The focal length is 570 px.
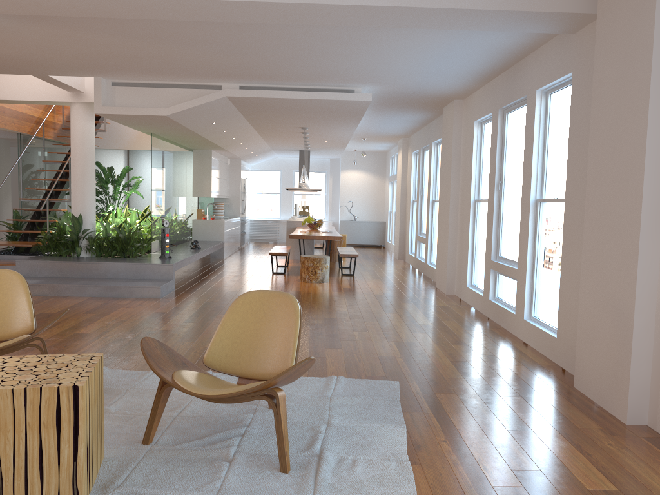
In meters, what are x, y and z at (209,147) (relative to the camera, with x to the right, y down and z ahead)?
(-2.40, -1.99, 11.41)

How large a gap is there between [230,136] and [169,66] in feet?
13.1

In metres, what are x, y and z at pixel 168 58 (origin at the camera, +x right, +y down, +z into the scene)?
(-1.68, -1.97, 5.95)

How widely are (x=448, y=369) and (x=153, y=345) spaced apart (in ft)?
7.75

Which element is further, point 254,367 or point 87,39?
point 87,39

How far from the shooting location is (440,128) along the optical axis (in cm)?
930

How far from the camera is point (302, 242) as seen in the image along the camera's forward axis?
484 inches

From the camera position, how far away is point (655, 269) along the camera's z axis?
3.30 metres

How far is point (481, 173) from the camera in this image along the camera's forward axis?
7.29 m

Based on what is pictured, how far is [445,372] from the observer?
434cm

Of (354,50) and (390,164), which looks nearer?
(354,50)

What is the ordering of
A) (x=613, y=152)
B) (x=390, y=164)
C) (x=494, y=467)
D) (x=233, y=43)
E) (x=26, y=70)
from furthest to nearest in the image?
(x=390, y=164) → (x=26, y=70) → (x=233, y=43) → (x=613, y=152) → (x=494, y=467)

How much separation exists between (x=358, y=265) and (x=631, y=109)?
26.9 ft

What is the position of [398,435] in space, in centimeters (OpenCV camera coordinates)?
(38, 103, 313)

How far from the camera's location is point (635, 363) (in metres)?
3.34

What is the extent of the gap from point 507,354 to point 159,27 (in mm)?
4079

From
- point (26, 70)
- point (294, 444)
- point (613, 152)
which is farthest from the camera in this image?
point (26, 70)

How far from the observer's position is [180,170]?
10.9 m

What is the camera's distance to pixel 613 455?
295cm

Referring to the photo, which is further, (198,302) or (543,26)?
(198,302)

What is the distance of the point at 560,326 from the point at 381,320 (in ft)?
6.69

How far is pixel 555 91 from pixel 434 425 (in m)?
3.32

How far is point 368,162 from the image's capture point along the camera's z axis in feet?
54.1
